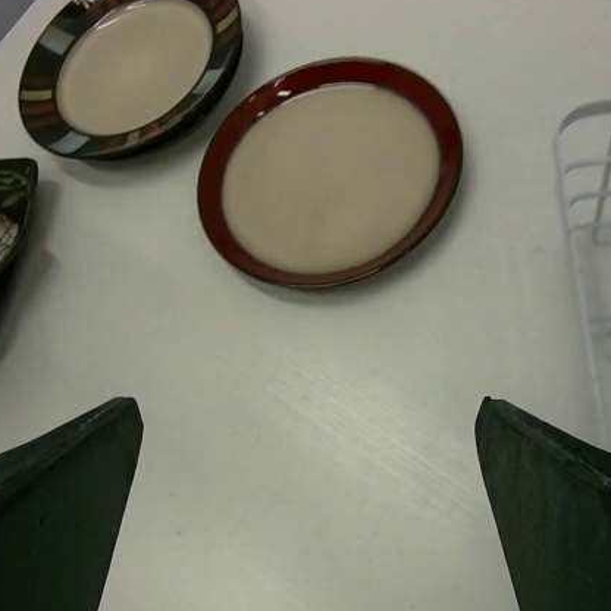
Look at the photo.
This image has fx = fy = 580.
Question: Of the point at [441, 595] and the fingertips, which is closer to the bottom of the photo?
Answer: the point at [441, 595]

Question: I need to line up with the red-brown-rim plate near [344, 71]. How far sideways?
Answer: right 0.029 meters

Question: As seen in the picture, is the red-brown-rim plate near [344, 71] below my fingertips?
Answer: no

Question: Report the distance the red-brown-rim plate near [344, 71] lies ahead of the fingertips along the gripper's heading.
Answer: 0.378 meters

